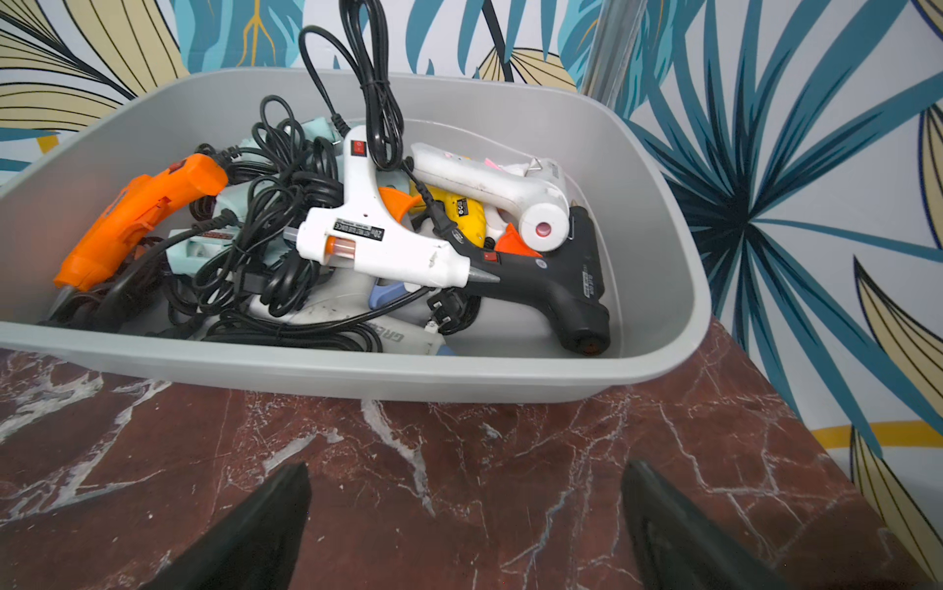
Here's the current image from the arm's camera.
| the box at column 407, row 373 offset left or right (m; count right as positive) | -0.027 |
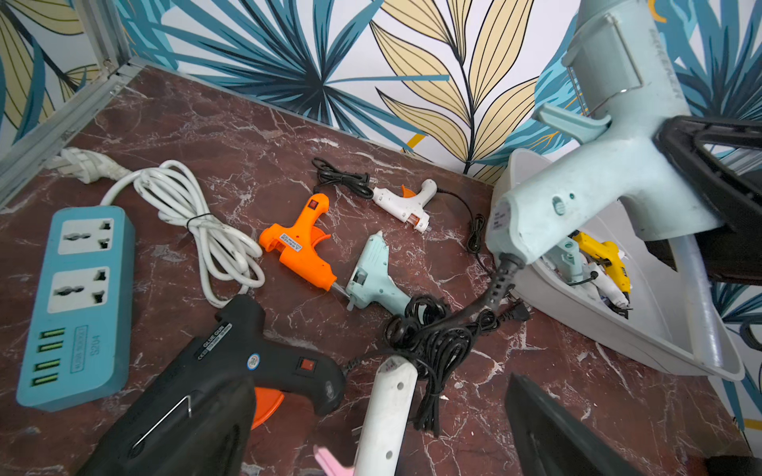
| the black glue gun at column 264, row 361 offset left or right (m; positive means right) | -0.094 |
